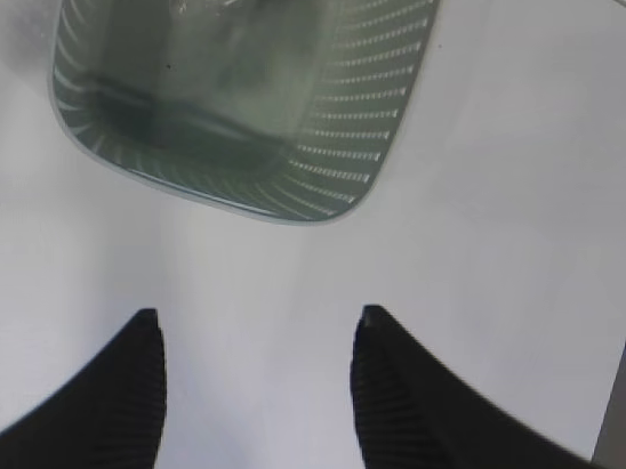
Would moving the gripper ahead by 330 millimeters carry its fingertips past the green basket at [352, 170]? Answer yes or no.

yes

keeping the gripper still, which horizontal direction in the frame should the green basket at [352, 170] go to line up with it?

left

